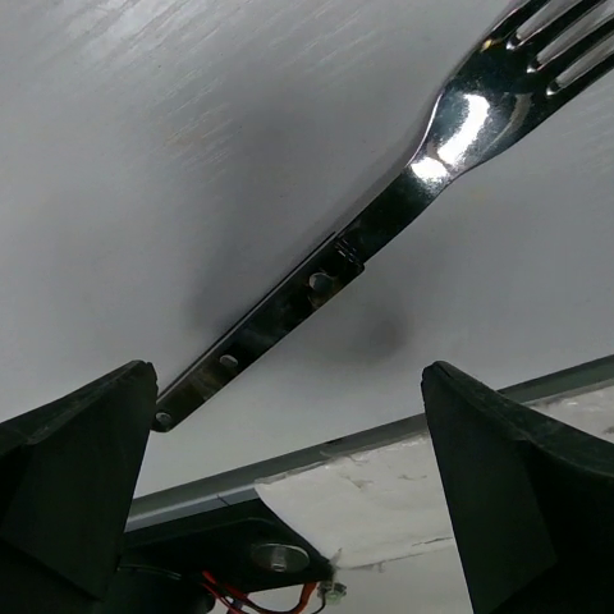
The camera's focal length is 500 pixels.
Looking down the gripper's axis, the fingertips are behind the silver metal fork by 2.8 cm.
The lateral shift required before the jaws line up with the silver metal fork is 5.0 cm to the right.
